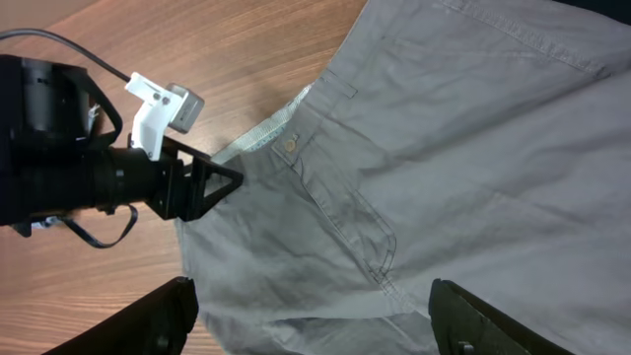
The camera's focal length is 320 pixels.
To set a cup down right next to the shorts at [463, 148], which side of the image should it go on, left or right?
Right
Turning the camera which way, right or left, would fail to move the shorts at [463, 148] toward the centre of the frame?
Left
